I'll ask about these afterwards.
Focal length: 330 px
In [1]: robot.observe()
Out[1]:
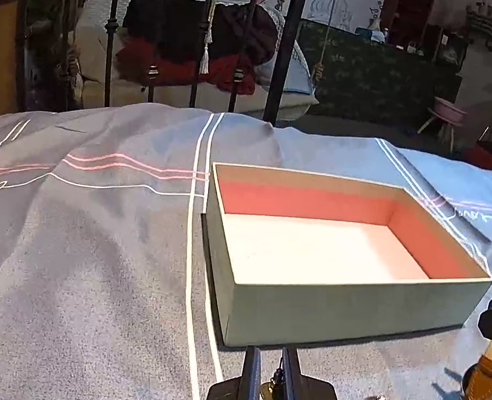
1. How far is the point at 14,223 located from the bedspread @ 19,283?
About 3.2 inches
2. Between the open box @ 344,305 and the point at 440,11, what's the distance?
About 144.8 inches
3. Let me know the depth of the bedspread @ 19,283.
About 7.1 inches
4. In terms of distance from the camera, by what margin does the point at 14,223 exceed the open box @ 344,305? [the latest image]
About 2.5 inches
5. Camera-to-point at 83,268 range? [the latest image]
About 8.0 inches
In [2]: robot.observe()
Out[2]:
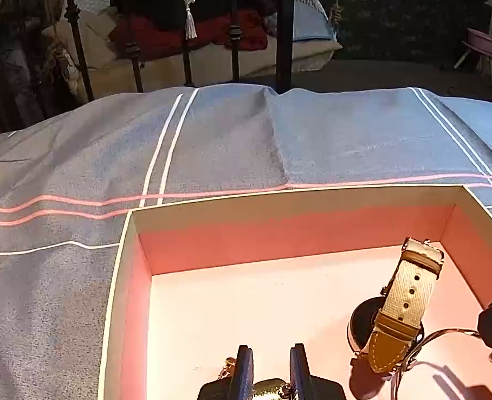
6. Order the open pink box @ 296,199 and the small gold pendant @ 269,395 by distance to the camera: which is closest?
The small gold pendant
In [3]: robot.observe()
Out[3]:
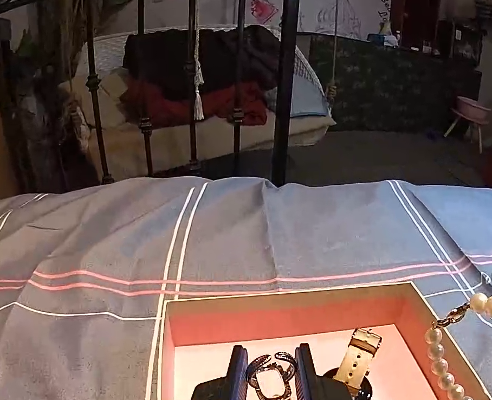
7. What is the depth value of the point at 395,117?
About 97.6 inches
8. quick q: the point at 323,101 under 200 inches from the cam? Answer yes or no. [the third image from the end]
Yes
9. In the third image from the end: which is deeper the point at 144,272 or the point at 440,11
The point at 440,11
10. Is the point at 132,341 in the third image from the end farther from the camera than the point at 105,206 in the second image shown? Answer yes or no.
No
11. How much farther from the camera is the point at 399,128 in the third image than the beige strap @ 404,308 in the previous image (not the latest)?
95.3 inches
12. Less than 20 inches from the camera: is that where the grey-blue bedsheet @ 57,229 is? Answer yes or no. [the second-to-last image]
Yes
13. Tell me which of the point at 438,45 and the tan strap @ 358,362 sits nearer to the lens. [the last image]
The tan strap @ 358,362
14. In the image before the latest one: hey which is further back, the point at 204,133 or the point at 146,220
The point at 204,133
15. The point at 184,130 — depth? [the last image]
About 49.1 inches
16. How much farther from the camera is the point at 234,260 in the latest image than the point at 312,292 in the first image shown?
6.7 inches
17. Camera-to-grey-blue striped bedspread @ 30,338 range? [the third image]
About 8.7 inches
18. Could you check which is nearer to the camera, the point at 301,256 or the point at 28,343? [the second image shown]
The point at 28,343
